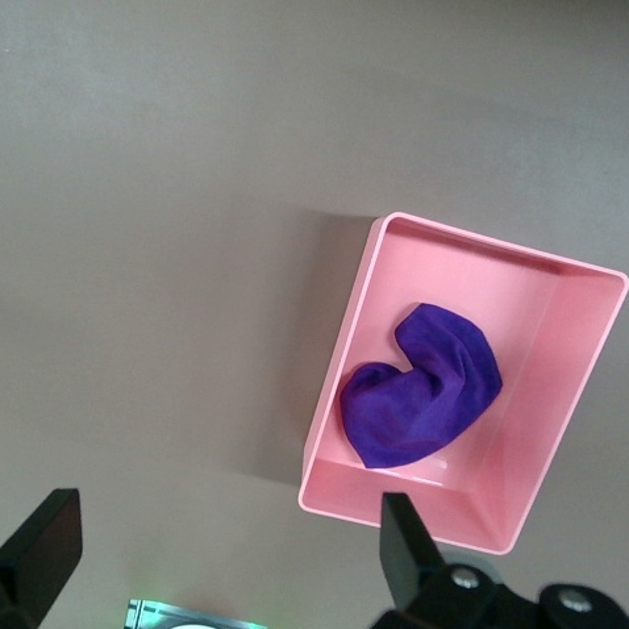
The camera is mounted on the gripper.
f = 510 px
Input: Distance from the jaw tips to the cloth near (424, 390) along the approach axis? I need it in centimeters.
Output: About 38.1 cm
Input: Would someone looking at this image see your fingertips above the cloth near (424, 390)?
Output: No
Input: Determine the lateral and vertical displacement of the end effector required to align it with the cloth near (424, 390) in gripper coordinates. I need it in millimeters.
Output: Right by 181 mm, down by 63 mm
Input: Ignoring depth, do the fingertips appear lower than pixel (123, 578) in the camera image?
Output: No
